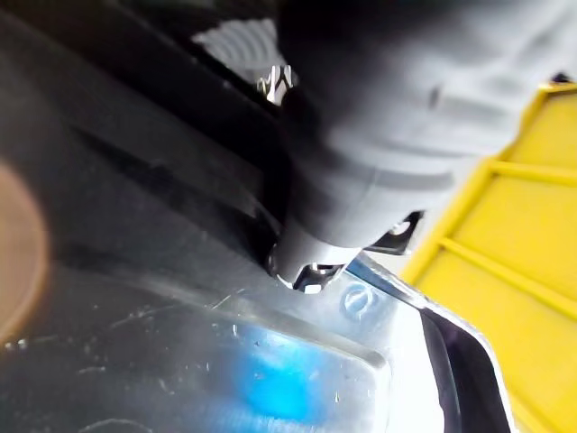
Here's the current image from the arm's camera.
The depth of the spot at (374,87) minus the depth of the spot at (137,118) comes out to -59 mm.
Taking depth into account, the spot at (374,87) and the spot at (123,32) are 108 mm apart.
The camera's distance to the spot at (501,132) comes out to 65 mm.
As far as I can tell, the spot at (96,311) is 113 mm from the camera.
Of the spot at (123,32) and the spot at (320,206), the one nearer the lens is the spot at (320,206).
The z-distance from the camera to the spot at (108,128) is 122 mm.
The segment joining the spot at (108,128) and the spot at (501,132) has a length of 146 mm.
